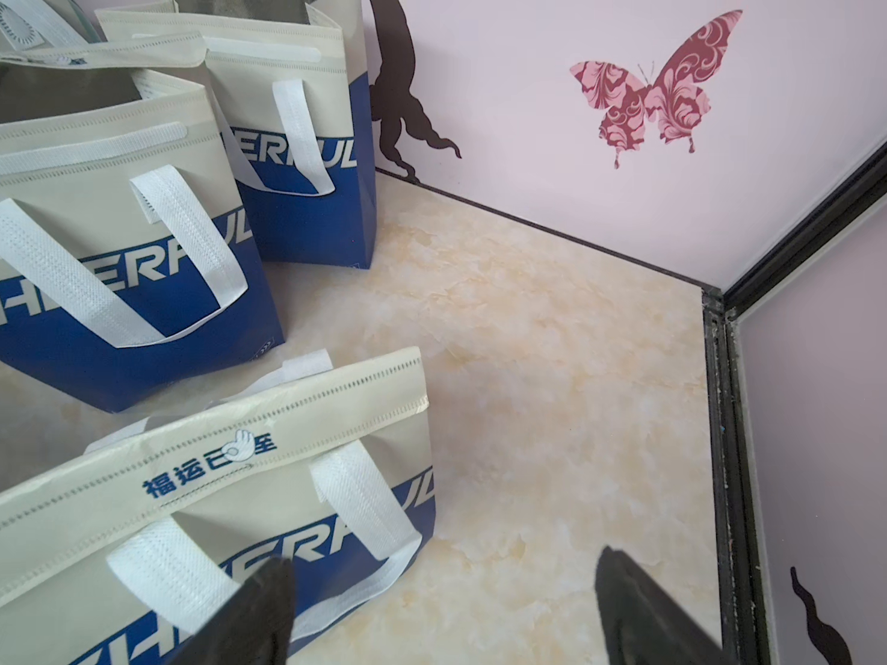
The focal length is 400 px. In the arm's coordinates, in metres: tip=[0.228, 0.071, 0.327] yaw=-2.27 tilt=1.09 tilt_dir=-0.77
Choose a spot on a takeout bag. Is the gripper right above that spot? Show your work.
Takeout bag: at (68, 227)
Going straight down, the gripper lands at: (396, 634)
Error right in the picture ≈ -0.235 m
Error up in the picture ≈ 0.193 m
Picture right, in the arm's axes = (cos(yaw), sin(yaw)) = (cos(-2.27), sin(-2.27)) = (-0.644, -0.765)
Picture up, in the arm's axes = (-sin(yaw), cos(yaw)) = (0.765, -0.644)
Move = error right × picture right + error up × picture up = -0.235 × (-0.644, -0.765) + 0.193 × (0.765, -0.644) = (0.299, 0.055) m
Target = tip + move = (0.228, 0.071) + (0.299, 0.055) = (0.527, 0.126) m
Length of the move = √(0.299² + 0.055²) = 0.304 m
Lined up (within 0.02 m)? 0.304 ≥ 0.02, so no
